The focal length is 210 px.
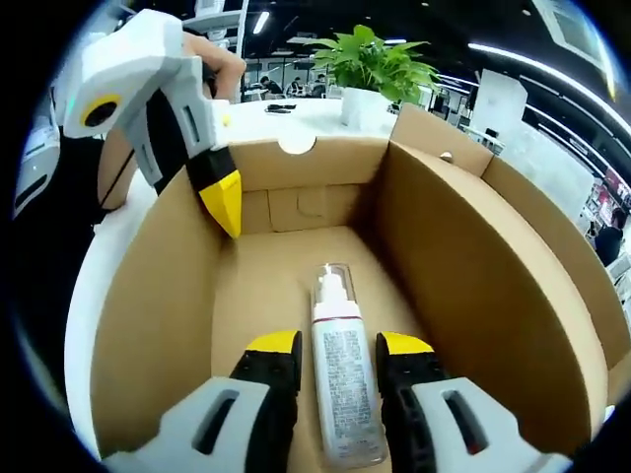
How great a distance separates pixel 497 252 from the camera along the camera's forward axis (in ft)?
0.25

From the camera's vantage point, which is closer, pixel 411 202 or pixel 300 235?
pixel 411 202

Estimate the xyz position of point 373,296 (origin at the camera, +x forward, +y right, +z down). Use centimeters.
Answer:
(15.0, 3.2, 4.0)

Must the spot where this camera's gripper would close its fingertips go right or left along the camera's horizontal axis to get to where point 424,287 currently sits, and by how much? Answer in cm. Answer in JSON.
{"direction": "right", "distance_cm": 5.4}

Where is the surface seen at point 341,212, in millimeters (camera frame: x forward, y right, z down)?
(191, 10, -28)

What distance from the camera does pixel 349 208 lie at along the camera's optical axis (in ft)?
0.62

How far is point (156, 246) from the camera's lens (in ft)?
0.23

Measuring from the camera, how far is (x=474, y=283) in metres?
0.09

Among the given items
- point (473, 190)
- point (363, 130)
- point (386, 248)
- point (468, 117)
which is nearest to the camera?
point (473, 190)

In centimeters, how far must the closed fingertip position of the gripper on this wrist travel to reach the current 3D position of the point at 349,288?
2.6

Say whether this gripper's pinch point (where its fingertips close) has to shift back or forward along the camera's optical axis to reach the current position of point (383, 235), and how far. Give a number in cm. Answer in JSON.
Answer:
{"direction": "forward", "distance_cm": 5.6}

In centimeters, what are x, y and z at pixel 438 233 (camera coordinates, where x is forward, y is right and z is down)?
(11.7, 6.7, -0.6)

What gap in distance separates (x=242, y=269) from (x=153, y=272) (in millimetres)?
90

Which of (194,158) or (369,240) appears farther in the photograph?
(369,240)

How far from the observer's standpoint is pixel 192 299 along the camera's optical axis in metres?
0.10

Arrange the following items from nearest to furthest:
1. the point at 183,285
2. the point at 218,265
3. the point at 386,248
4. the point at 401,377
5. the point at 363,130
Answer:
the point at 401,377 → the point at 183,285 → the point at 218,265 → the point at 386,248 → the point at 363,130

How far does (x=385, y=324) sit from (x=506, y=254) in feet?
0.30

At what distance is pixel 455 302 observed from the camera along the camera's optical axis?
10.3cm

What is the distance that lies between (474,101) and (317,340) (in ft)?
18.02

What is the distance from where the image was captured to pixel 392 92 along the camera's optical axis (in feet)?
1.41

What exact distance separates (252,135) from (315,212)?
397mm

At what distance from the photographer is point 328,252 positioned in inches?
7.02

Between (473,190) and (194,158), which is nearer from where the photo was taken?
(194,158)

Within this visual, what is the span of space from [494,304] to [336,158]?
0.15 metres

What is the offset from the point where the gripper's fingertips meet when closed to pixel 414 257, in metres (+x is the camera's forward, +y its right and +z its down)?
(0.014, 0.050, -0.044)

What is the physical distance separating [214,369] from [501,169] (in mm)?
338

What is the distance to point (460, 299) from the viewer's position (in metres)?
0.10
